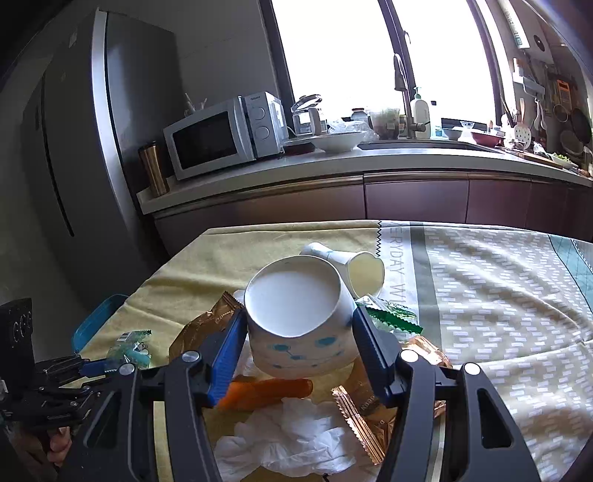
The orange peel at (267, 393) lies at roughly 150 mm from the camera.
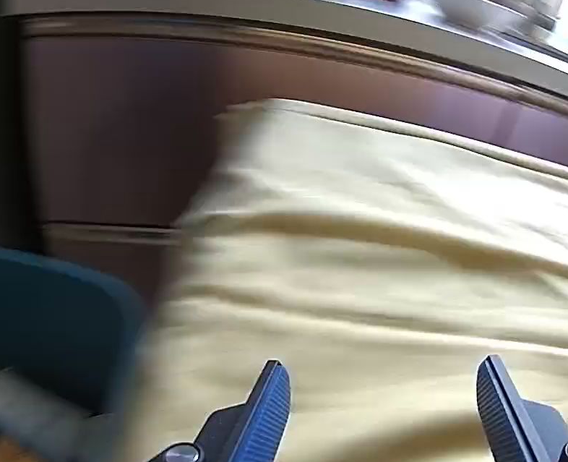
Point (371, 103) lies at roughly 587 mm from the camera.
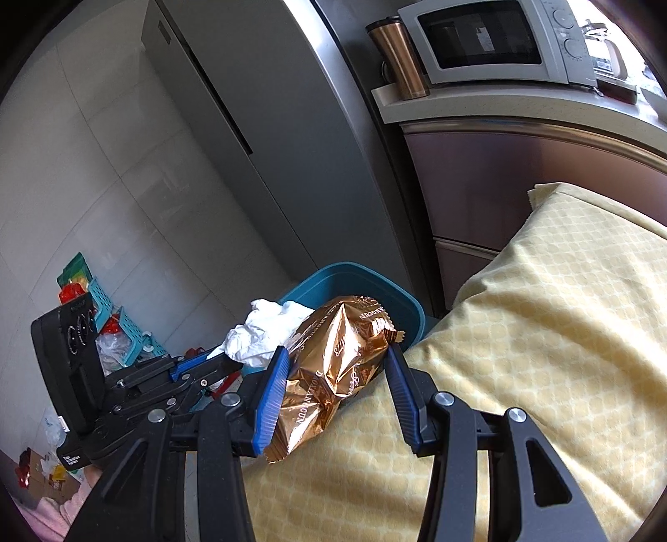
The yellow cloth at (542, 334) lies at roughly 118 mm from the camera.
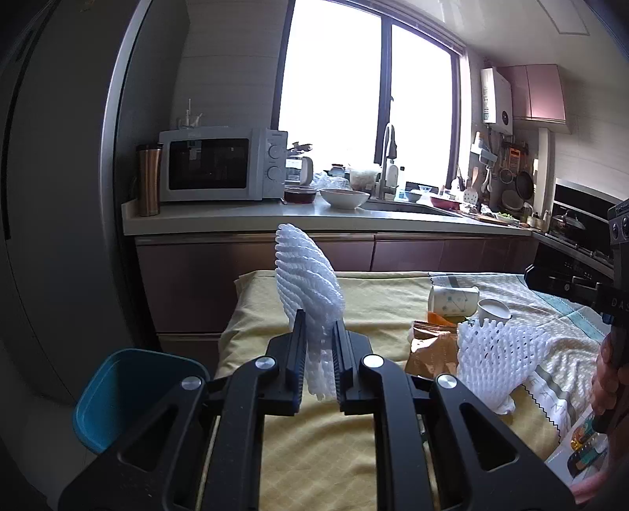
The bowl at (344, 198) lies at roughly 811 mm from the camera.
